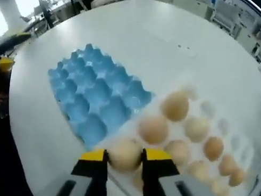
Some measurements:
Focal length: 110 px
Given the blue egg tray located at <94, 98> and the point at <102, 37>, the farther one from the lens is the point at <102, 37>.
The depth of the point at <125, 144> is 4.2 inches.
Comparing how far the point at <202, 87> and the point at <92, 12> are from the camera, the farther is the point at <92, 12>.
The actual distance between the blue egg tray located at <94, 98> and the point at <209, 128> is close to 8.0 inches.
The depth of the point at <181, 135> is 6.0 inches.
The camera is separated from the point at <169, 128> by 6.2 inches.
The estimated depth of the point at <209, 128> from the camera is 5.7 inches.
